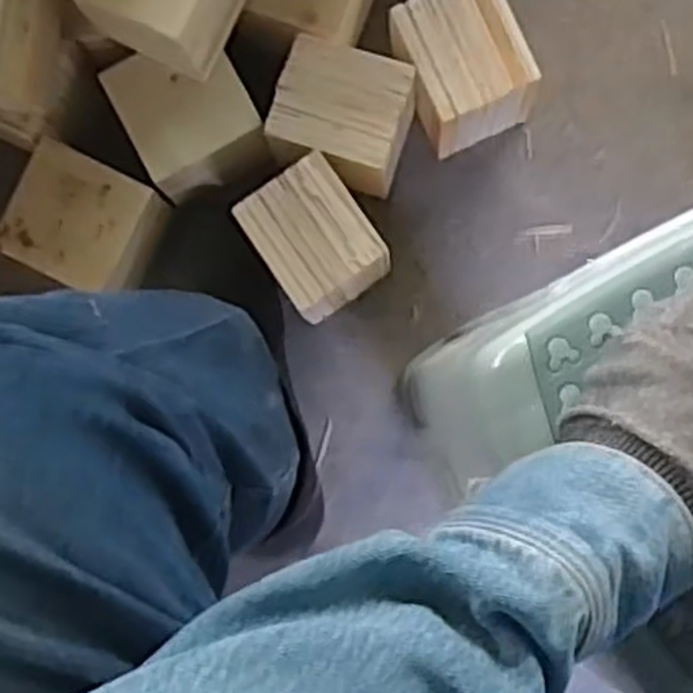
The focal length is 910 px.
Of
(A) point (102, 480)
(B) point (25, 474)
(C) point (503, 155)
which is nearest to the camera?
(B) point (25, 474)

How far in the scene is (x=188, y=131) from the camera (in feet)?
2.377

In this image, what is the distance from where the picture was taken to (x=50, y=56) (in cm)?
71.0

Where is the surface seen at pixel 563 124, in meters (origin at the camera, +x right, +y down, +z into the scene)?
(0.180, -0.184, 0.770)

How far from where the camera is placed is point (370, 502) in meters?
0.748

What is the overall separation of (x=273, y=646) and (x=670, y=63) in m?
0.657

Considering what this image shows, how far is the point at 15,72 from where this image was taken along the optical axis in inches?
26.55

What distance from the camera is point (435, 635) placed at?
0.297 m

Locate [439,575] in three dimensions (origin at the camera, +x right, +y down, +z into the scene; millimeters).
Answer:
(32, 78, 307)

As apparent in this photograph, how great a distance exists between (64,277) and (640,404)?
492 millimetres

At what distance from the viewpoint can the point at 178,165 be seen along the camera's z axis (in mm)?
717

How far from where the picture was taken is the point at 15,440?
28.5cm

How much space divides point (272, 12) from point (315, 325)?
246 mm

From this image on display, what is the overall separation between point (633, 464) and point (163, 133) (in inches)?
19.38

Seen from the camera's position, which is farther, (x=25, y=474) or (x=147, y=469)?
(x=147, y=469)

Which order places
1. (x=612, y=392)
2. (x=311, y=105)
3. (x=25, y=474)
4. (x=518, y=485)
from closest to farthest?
(x=25, y=474), (x=518, y=485), (x=612, y=392), (x=311, y=105)

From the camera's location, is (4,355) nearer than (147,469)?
Yes

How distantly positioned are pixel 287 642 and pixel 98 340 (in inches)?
9.59

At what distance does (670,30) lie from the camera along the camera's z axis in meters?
0.773

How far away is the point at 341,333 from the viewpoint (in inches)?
30.52

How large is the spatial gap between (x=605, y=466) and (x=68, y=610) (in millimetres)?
207

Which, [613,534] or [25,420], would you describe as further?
[613,534]

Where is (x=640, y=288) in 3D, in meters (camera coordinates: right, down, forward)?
(0.147, -0.028, 0.454)
